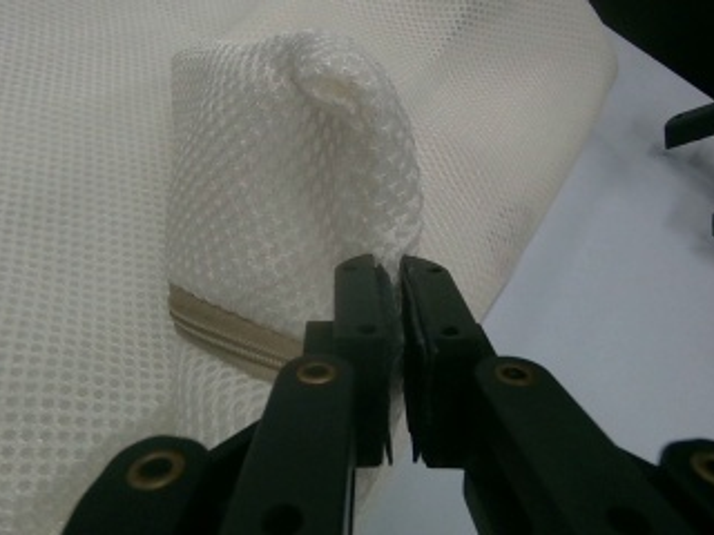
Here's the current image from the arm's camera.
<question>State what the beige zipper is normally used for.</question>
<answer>A zipper is normally used to open and close an item such as a bag or garment.</answer>
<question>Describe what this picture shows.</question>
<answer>A black gripper is at a folded part of a white mesh fabric item with a beige zipper, which lies on a pale surface.</answer>
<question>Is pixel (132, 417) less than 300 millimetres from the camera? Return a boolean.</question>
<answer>true</answer>
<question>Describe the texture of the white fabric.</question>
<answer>The white fabric has a mesh texture covered in many small holes.</answer>
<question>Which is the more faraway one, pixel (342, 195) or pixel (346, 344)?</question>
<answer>pixel (342, 195)</answer>
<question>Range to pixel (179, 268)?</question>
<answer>about 162 millimetres</answer>
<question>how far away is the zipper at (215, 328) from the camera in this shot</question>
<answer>about 149 millimetres</answer>
